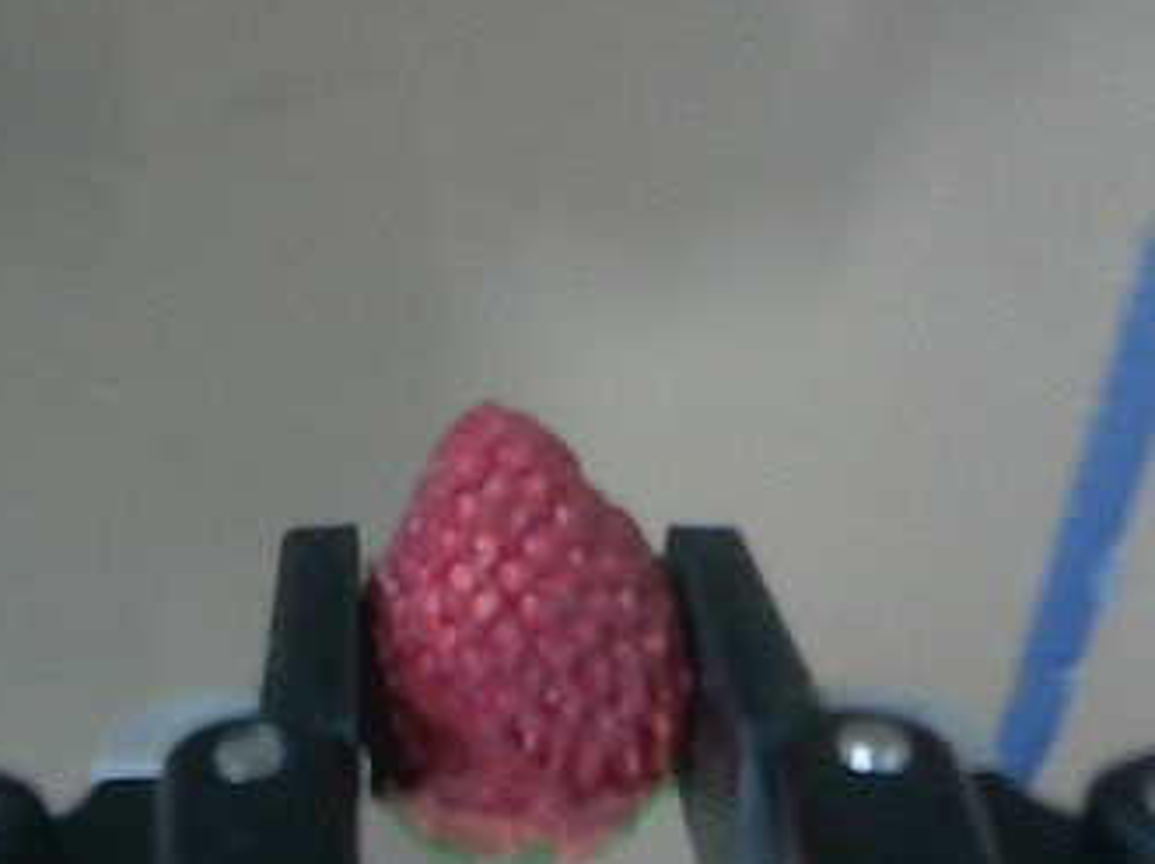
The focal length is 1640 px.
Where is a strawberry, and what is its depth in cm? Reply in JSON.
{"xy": [530, 655], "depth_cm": 13.0}
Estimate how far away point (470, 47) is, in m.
0.176
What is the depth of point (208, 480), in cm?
20.5
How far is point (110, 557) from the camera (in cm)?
21.1
